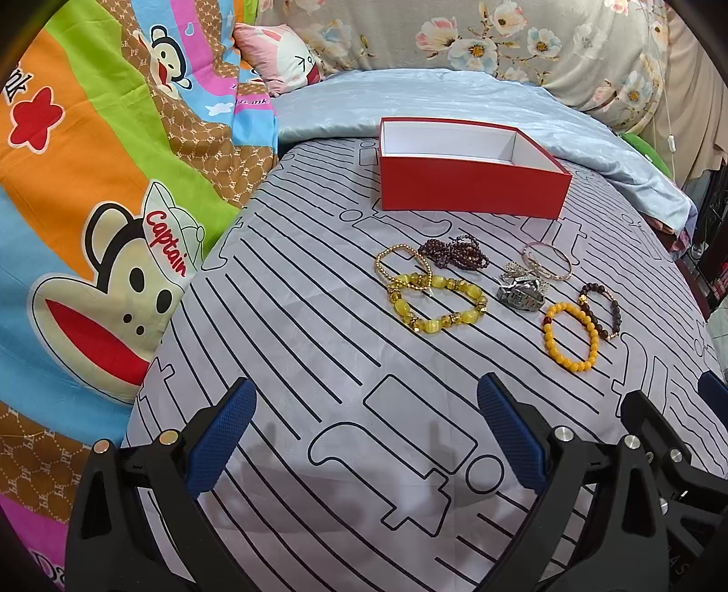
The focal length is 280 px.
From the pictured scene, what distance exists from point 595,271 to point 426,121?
32.4 cm

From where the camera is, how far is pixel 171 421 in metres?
0.161

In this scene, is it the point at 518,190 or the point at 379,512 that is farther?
the point at 518,190

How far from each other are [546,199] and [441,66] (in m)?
1.083

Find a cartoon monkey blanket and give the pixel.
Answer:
(91, 205)

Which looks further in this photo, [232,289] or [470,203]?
[470,203]

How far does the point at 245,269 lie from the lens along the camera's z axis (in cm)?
25.9

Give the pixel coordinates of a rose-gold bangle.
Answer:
[548, 260]

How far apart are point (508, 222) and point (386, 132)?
24.2 centimetres

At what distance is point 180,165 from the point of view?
29.3 cm

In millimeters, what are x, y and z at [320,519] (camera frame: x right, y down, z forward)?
(-26, 132, 124)

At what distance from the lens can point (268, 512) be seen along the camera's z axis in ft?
0.411

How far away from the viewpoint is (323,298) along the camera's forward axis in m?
0.233

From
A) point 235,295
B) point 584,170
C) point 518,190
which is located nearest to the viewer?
point 235,295

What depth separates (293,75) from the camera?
2.465ft

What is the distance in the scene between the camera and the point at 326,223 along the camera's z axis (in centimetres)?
29.7

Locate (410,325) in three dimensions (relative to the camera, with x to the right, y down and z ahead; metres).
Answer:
(0.035, 0.023, 0.211)

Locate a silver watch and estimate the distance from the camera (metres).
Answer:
(521, 294), 0.202 metres

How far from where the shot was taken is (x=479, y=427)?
155 mm

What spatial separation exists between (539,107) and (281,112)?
0.858 m
